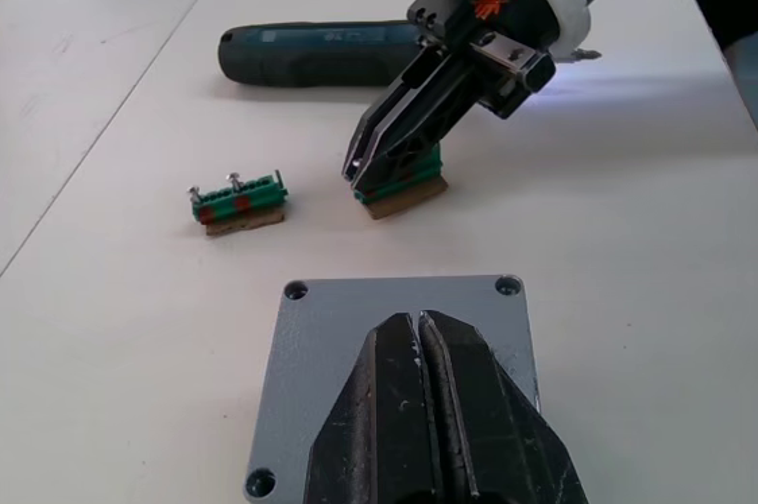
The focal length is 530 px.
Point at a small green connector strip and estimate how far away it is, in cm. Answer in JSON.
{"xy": [401, 185], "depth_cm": 26.3}
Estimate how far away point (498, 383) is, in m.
0.069
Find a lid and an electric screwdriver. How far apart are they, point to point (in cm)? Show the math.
Lid: at (339, 337), depth ≈ 15.5 cm
Electric screwdriver: at (317, 50), depth ≈ 31.7 cm
Difference in the image plane ≈ 15.9 cm
Depth difference = 31.7 - 15.5 = 16.2 cm
Distance = √(difference in the image plane² + depth difference²) = √(15.9² + 16.2²) = 22.7 cm
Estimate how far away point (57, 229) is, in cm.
28.9
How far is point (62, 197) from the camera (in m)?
0.306
